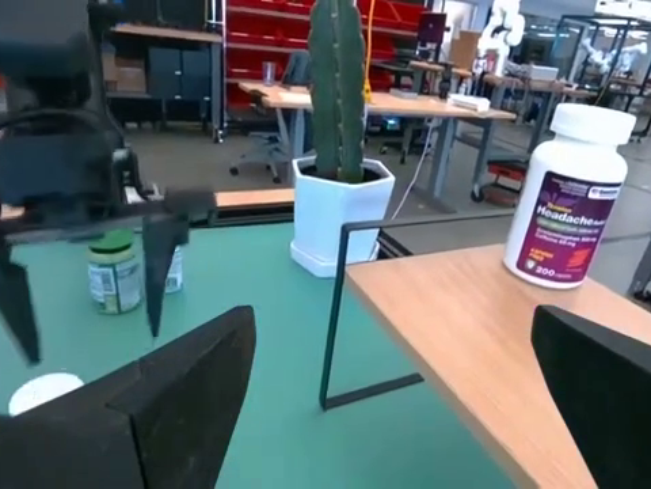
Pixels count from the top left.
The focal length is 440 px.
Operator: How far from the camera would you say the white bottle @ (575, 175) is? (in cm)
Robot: 29.5 cm
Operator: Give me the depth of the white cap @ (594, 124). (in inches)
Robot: 11.3 in
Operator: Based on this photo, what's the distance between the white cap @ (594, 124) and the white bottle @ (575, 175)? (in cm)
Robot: 3.5 cm
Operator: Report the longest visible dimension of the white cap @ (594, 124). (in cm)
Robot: 5.0 cm
